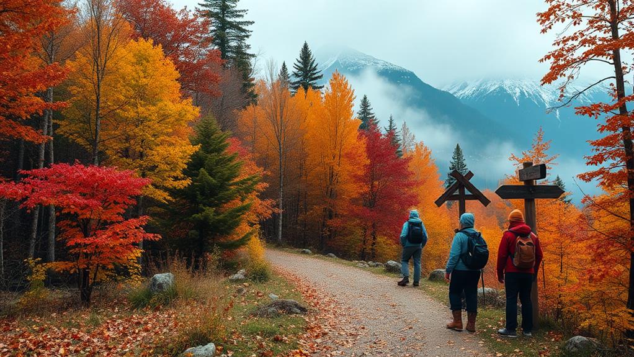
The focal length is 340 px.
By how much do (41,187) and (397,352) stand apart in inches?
335

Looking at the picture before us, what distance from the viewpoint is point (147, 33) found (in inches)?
937

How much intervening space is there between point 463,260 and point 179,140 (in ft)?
36.8

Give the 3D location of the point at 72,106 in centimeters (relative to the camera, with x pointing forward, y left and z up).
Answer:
(1327, 943, 277)

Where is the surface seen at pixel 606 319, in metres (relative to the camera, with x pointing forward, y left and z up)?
(5.27, -4.43, -2.16)

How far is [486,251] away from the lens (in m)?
5.91

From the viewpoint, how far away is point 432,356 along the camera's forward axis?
521 centimetres

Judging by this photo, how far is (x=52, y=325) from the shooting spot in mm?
6922

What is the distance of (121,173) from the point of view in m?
8.96

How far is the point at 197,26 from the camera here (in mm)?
25531

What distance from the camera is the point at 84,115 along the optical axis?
13.2 metres

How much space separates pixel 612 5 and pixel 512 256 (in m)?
4.76

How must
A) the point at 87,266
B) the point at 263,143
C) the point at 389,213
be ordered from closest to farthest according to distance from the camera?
the point at 87,266 < the point at 389,213 < the point at 263,143

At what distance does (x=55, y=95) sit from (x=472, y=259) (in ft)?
55.9

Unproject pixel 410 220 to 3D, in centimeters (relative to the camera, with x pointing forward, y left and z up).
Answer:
(979, -265, -118)

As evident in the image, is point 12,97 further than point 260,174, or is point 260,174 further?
point 260,174

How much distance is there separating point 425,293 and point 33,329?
8.91 m

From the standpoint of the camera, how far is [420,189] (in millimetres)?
30703

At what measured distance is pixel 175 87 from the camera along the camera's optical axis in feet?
47.5

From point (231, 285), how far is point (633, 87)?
1042 cm

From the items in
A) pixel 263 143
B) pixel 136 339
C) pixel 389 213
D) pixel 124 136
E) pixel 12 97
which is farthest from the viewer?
pixel 263 143

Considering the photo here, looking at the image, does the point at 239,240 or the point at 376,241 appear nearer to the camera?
the point at 239,240
